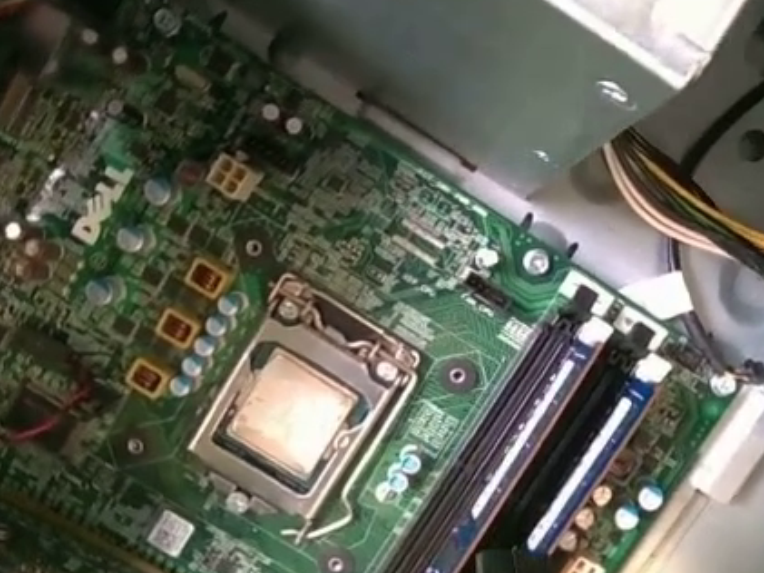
the processor socket at (314, 394), width
Report lengths in centimetres. Format: JSON
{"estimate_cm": 5.0}
